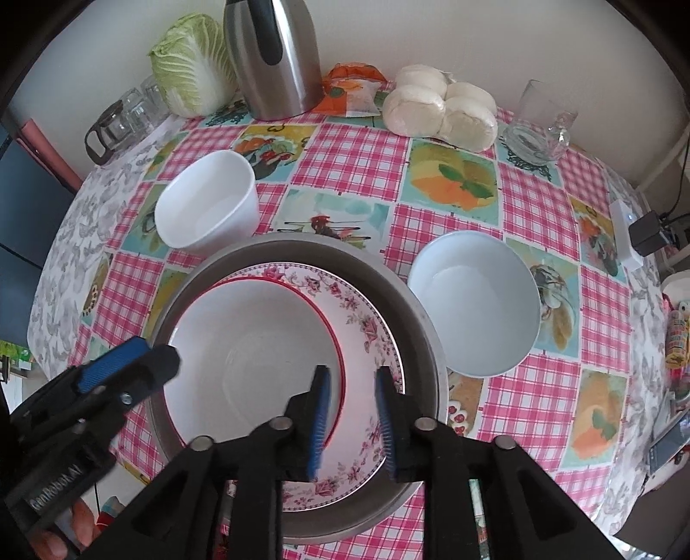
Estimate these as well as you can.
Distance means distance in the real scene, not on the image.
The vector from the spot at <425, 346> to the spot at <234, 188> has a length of 0.26 m.
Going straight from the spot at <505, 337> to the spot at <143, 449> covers 0.38 m.
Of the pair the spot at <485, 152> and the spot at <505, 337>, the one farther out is the spot at <485, 152>.
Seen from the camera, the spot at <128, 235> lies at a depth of 0.28 m.
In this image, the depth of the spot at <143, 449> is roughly 0.19 m.
